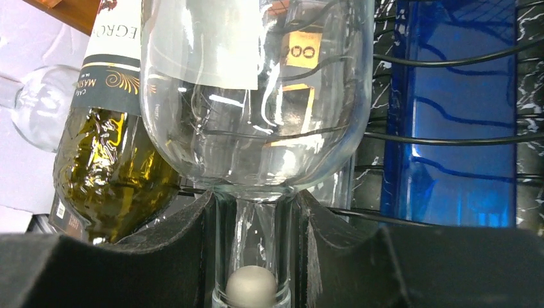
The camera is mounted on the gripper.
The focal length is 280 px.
farther of point (133, 36) and point (487, 238) = Point (133, 36).
depth difference (point (62, 183) farther than point (213, 78)) = 6.7 centimeters.
point (246, 249) depth estimate = 10.5 centimeters.
point (297, 245) depth (from camera) = 10.3 centimeters.
point (260, 113) depth value = 9.3 centimeters.
point (297, 245) → point (62, 183) length = 14.4 centimeters.
